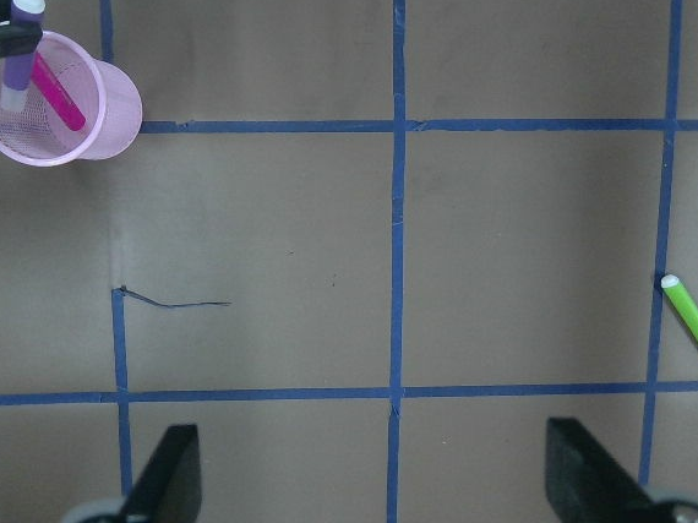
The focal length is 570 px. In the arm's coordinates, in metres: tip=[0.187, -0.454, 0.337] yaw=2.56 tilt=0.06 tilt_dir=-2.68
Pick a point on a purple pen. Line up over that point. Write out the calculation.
Purple pen: pixel (26, 1)
Spot straight below the gripper: (330, 271)
Offset right in the picture ~ -0.158 m
Offset up in the picture ~ 0.170 m
Picture right, in the arm's axes = (cos(yaw), sin(yaw)) = (cos(2.56), sin(2.56)) = (-0.836, 0.549)
Picture up, in the arm's axes = (-sin(yaw), cos(yaw)) = (-0.549, -0.836)
Move = offset right * picture right + offset up * picture up = -0.158 * (-0.836, 0.549) + 0.170 * (-0.549, -0.836) = (0.039, -0.229) m
Goal = tip + move = (0.187, -0.454) + (0.039, -0.229) = (0.226, -0.683) m
Length of the move = sqrt(0.039**2 + (-0.229)**2) = 0.232 m
Lined up to begin with (within 0.02 m)? 0.232 >= 0.02, so no
